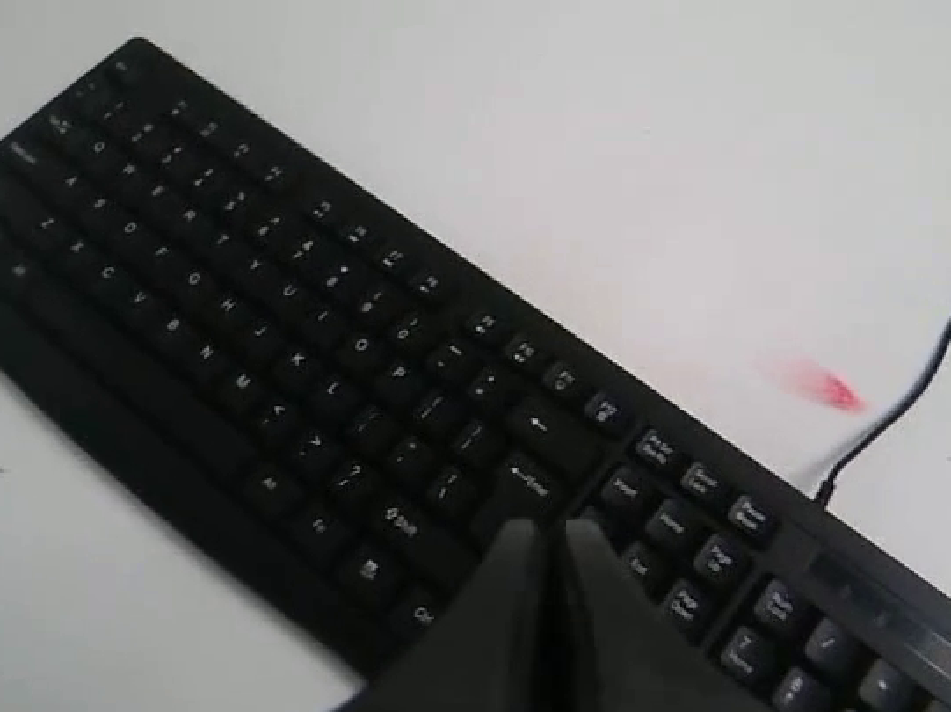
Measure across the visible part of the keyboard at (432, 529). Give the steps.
Physical span: about 13.9 cm
Edges: (343, 658), (568, 333)
Span in pixels = sqrt((568 - 343)^2 + (658 - 333)^2) = 395 px
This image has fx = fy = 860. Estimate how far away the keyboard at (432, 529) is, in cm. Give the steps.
Depth = focal length * physical span / span in pixels = 860 * 13.9 / 395 = 30.3 cm
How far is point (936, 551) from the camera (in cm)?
31.6
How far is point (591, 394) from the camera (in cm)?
31.6
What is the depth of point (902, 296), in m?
0.362
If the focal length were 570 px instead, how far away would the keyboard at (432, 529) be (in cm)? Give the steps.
Depth = focal length * physical span / span in pixels = 570 * 13.9 / 395 = 20.1 cm
